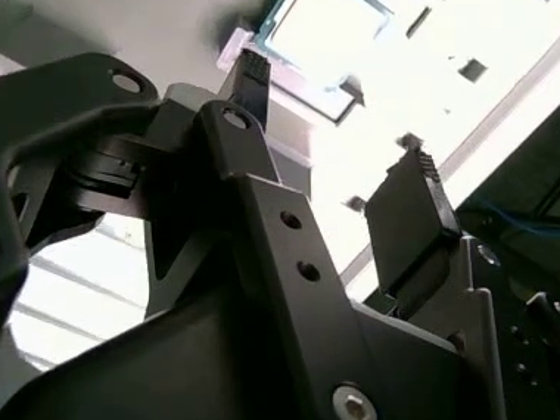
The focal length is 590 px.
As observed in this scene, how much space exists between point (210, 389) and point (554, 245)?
141.6cm

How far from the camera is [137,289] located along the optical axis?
318 millimetres

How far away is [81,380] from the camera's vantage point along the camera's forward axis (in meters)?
0.062

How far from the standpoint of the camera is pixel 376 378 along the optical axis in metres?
0.075

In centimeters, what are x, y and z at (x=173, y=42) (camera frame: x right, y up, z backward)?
(-4.1, 6.5, -22.9)

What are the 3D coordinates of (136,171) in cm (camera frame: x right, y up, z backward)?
(-2.7, 0.7, -10.9)

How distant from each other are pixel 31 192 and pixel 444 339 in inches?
2.86

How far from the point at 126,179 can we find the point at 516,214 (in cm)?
123.9

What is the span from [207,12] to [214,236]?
147mm

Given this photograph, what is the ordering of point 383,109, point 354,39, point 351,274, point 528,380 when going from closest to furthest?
point 528,380 → point 354,39 → point 383,109 → point 351,274

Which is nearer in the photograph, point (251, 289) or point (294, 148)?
point (251, 289)

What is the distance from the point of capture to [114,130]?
4.04 inches

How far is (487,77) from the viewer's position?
0.242 meters

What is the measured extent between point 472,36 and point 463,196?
7.7 cm

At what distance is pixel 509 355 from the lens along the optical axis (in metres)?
0.093

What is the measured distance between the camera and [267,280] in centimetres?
8.0

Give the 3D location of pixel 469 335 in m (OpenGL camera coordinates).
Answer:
(0.033, -0.022, -0.100)

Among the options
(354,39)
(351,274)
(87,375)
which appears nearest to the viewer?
(87,375)

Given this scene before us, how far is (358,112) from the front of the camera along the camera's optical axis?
0.765ft

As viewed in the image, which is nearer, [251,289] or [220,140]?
[251,289]

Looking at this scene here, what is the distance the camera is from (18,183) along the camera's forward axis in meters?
0.084

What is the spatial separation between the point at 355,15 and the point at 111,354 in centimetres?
17.1
